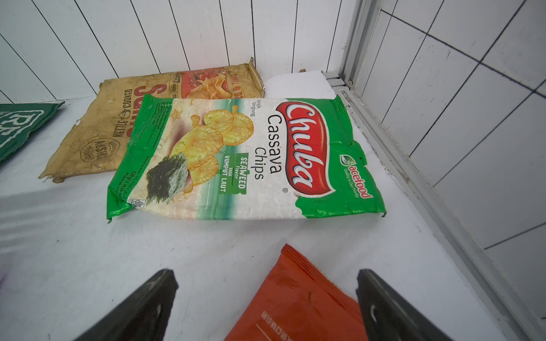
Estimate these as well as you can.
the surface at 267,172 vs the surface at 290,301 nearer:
surface at 290,301
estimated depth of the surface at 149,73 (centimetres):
36.9
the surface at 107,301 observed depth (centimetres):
15.6
